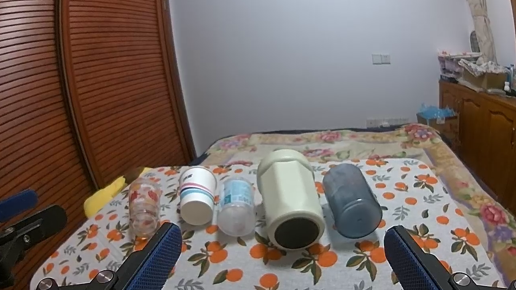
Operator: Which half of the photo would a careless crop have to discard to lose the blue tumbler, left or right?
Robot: right
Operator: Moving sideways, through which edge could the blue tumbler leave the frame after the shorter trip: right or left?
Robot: right
